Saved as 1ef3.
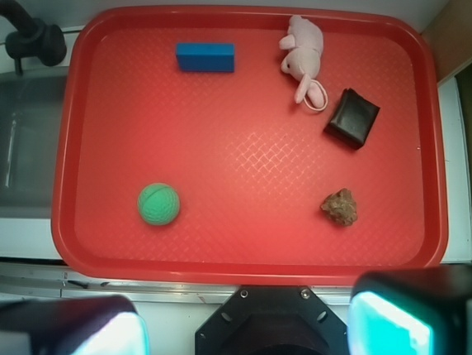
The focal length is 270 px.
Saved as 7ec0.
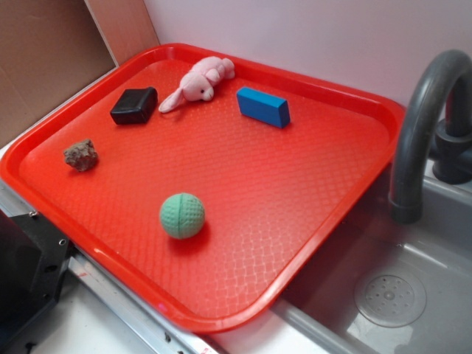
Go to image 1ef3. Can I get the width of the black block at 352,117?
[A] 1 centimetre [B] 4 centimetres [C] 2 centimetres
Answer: [B] 4 centimetres
